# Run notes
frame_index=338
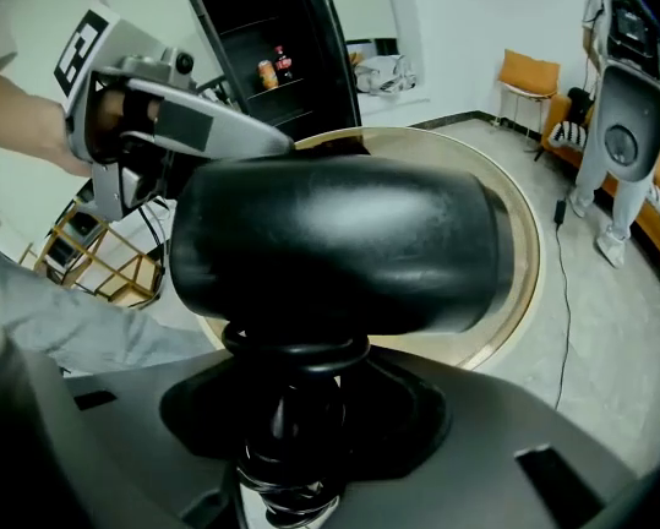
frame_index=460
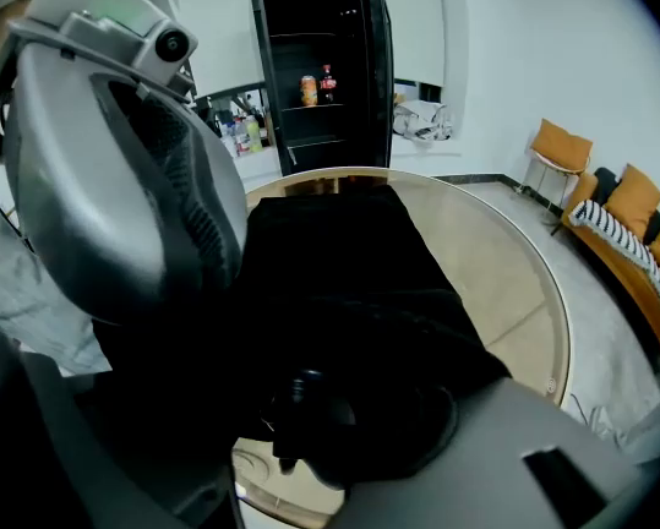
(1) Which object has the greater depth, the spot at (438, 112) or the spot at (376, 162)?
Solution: the spot at (438, 112)
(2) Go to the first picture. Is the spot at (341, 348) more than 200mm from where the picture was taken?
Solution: no
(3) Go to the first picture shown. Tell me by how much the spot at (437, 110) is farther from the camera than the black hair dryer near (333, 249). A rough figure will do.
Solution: Looks like 1132mm.
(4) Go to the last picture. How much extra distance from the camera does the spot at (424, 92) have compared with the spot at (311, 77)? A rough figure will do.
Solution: The spot at (424, 92) is farther by 581mm.
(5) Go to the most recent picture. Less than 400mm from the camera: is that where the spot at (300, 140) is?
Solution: no
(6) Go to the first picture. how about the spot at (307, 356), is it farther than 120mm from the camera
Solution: no
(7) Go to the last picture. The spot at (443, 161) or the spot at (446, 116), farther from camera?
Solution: The spot at (443, 161) lies farther out.
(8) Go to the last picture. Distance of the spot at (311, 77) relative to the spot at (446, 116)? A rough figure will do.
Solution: Roughly 1063mm in a straight line.
